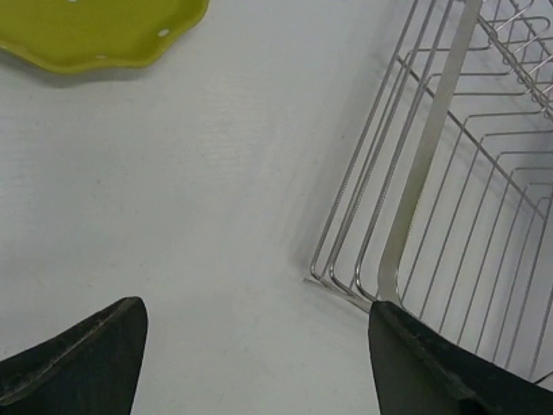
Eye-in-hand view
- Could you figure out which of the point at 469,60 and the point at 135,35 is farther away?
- It would be the point at 469,60.
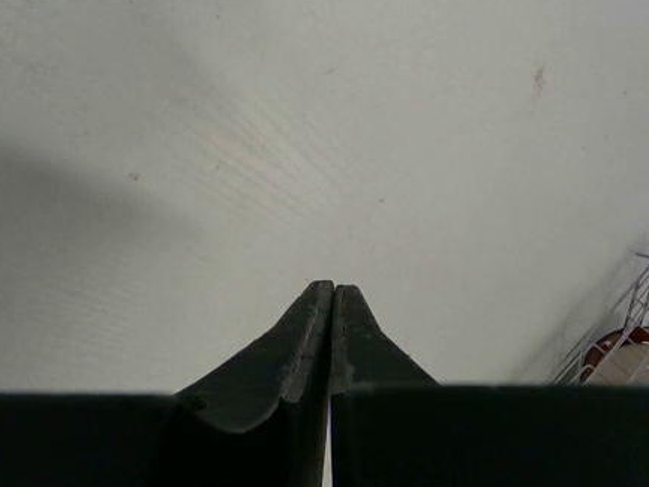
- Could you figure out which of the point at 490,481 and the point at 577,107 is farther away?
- It would be the point at 577,107.
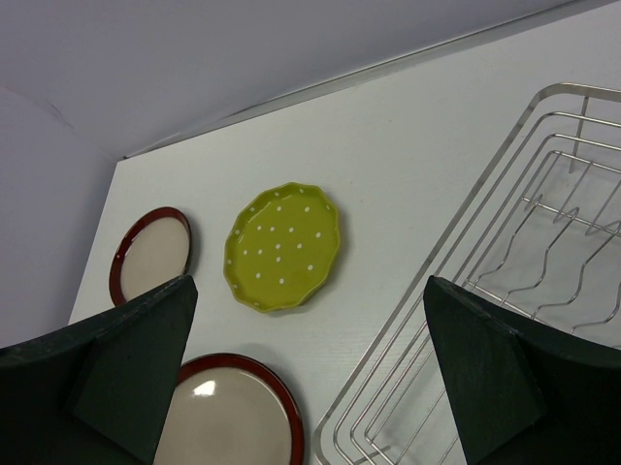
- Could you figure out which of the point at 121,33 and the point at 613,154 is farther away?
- It would be the point at 121,33.
